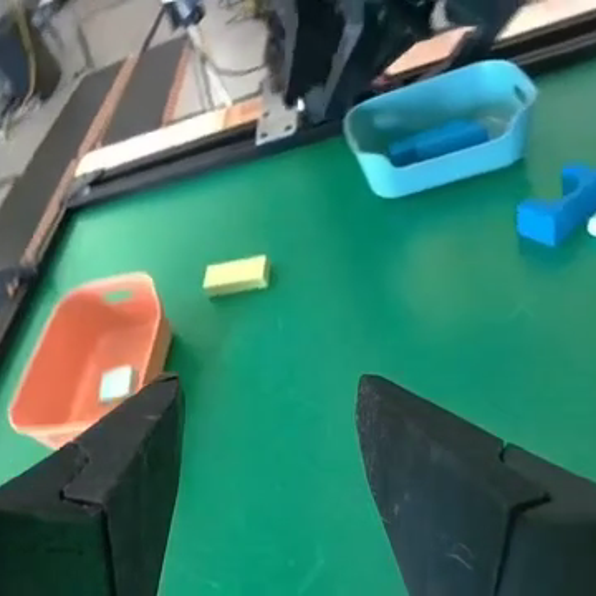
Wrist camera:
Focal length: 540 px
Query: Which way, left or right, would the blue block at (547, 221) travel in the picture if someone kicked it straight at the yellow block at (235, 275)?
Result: Left.
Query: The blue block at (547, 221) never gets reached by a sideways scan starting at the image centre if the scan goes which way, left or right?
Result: Left.
